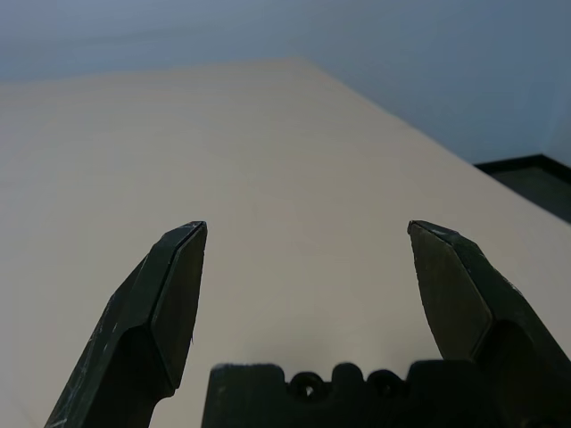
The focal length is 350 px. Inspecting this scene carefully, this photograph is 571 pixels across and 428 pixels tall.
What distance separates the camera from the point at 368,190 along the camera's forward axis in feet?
1.24

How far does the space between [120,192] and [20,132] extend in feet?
0.98

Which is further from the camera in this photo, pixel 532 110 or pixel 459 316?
pixel 532 110

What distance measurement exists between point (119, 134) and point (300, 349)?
45.7 cm

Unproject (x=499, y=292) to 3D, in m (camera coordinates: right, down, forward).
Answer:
(0.049, 0.018, 0.079)

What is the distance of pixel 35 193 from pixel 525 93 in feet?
4.73

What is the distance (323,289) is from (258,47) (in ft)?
2.30

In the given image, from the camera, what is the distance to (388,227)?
1.043ft

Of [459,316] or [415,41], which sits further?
[415,41]

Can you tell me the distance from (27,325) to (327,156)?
0.35 metres

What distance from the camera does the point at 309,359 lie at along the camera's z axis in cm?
20.9

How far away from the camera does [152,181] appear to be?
0.41 m

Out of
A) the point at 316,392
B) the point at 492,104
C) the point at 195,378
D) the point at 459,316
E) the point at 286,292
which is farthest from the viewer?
the point at 492,104

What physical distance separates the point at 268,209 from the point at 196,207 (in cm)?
7.3

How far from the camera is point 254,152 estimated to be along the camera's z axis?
46.4cm

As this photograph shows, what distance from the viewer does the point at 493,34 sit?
40.44 inches

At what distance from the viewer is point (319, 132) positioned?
0.52 m

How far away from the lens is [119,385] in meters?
0.07

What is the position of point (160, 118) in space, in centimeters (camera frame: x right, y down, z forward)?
(-19.9, -15.8, 58.0)

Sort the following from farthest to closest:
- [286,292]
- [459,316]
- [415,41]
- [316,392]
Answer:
1. [415,41]
2. [286,292]
3. [459,316]
4. [316,392]

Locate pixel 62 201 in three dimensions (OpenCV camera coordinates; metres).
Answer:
(-0.236, -0.014, 0.377)

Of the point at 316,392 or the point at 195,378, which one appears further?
the point at 195,378

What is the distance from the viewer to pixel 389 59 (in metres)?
0.95
